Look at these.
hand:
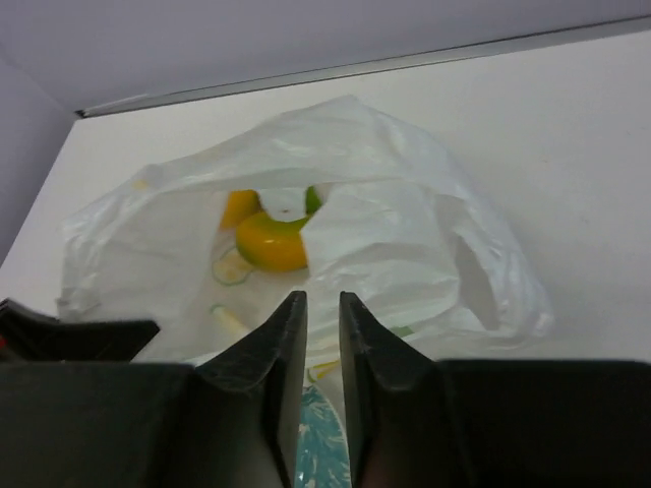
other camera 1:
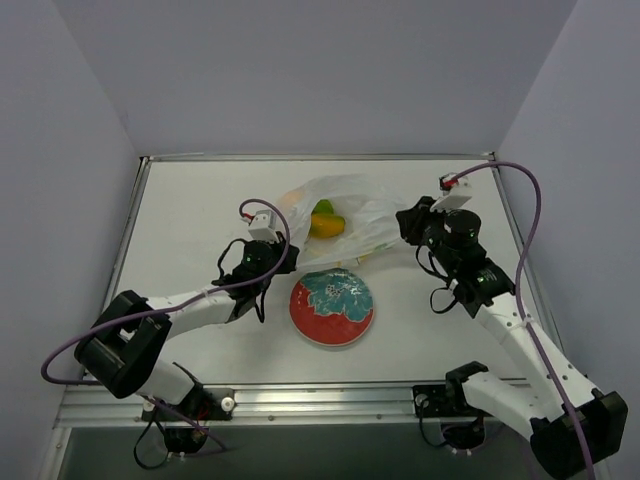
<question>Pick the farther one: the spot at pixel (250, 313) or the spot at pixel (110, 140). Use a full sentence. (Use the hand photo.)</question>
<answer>Given the spot at pixel (250, 313) and the spot at pixel (110, 140), the farther one from the lens is the spot at pixel (110, 140).</answer>
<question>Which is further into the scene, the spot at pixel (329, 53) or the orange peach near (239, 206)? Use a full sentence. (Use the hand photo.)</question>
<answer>Between the spot at pixel (329, 53) and the orange peach near (239, 206), the more distant from the lens is the spot at pixel (329, 53).</answer>
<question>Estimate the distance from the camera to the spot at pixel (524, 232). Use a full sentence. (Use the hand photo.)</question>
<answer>The camera is separated from the spot at pixel (524, 232) by 0.371 m.</answer>
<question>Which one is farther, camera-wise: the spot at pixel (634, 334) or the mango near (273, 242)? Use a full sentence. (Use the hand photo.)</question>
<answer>Between the spot at pixel (634, 334) and the mango near (273, 242), the greater distance from the camera belongs to the mango near (273, 242).</answer>
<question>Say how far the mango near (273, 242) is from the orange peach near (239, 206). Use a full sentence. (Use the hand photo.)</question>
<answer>A straight line from the mango near (273, 242) to the orange peach near (239, 206) would be 0.073 m long.</answer>
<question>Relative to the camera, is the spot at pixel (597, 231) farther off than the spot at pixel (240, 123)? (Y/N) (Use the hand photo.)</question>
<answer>N</answer>
